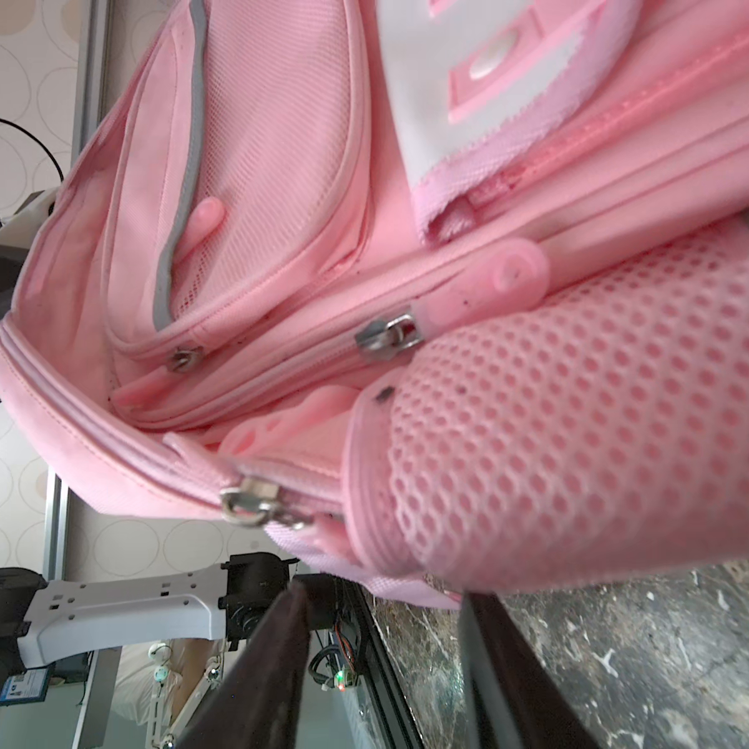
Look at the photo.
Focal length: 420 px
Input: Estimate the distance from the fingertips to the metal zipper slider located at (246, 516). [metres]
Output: 0.037 metres
